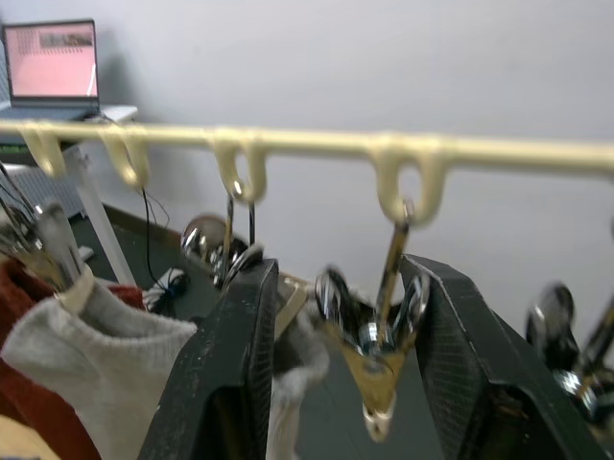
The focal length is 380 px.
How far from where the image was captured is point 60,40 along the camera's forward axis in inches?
39.71

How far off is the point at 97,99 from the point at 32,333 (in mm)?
1041

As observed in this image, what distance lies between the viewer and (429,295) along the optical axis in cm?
8.2

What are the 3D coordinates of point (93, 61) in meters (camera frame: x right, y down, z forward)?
(-0.576, -0.448, 0.992)

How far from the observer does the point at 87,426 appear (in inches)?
7.43

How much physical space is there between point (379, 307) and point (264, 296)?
0.030 meters

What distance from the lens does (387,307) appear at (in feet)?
0.293

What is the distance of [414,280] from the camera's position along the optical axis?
8.5 centimetres

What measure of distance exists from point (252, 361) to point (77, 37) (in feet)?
4.058

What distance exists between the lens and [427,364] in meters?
0.083

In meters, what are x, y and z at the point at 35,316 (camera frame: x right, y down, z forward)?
(-0.115, 0.037, 0.157)

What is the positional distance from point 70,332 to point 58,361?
0.020m

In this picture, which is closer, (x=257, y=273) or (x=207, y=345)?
(x=207, y=345)

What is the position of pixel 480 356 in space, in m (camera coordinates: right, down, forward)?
(0.029, 0.021, 0.062)

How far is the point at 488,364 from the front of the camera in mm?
61

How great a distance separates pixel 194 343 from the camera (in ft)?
0.223

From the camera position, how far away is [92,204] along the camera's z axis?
39.13 inches
